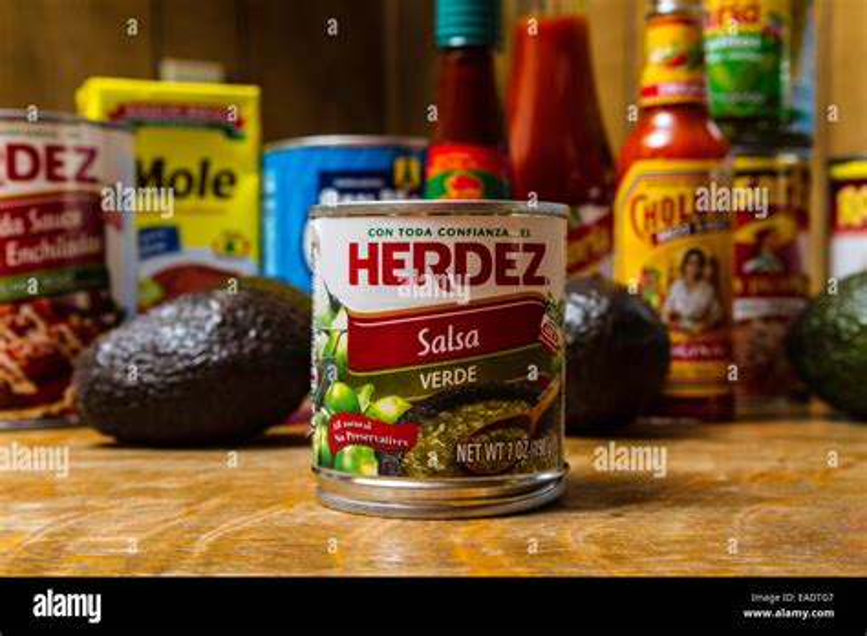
Query: Planning a pinch grasp: is the yellow bottle label at pixel column 681, row 264 narrower than the 0.02 m finger gap?
A. Yes
B. No
Result: B. No
Query: Which is nearer in depth, the blue can at pixel column 328, row 187 or the avocado at pixel column 200, row 370?
A. the avocado
B. the blue can
Result: A. the avocado
Query: Is the herdez salsa can at pixel column 439, row 355 small enough across to fit a 0.03 m opening?
A. Yes
B. No
Result: B. No
Query: How far back from the lens is the herdez salsa can at pixel column 439, row 355?
A. 0.139 m
B. 0.496 m
C. 0.325 m
D. 0.213 m
Result: B. 0.496 m
Query: Give the true size of the yellow bottle label at pixel column 681, row 264 along its longest axis.
A. 0.055 m
B. 0.033 m
C. 0.020 m
D. 0.089 m
Result: D. 0.089 m
Query: Before I go further, how long is the metal can rim at pixel column 439, row 209?
A. 0.109 m
B. 0.045 m
C. 0.070 m
D. 0.171 m
Result: C. 0.070 m
